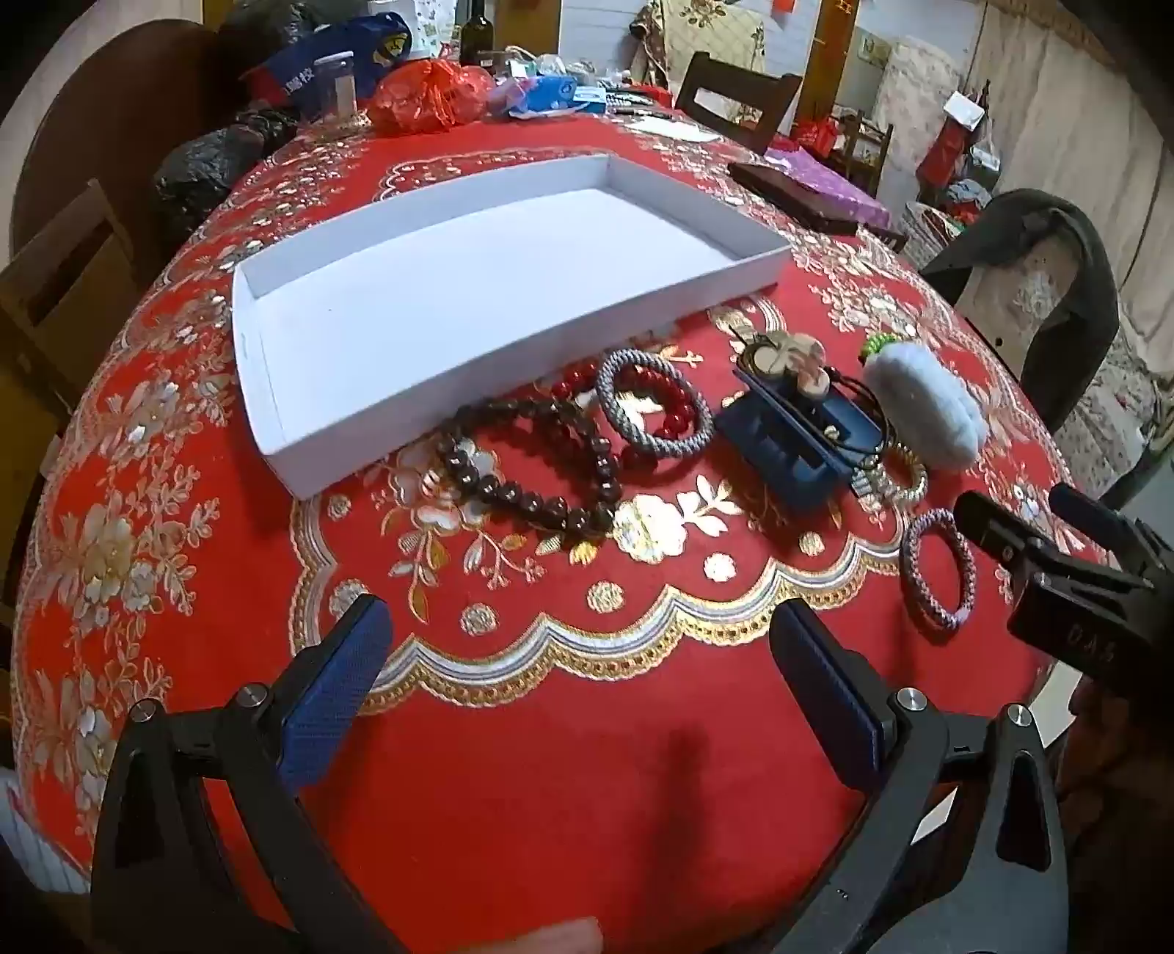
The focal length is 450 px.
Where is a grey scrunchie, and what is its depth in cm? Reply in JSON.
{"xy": [690, 445], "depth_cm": 17.9}
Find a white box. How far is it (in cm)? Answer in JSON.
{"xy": [422, 303], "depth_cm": 23.9}
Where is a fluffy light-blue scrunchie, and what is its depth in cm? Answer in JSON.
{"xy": [931, 409], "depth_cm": 18.0}
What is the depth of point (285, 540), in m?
0.156
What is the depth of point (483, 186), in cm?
30.7
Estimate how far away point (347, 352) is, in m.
0.214
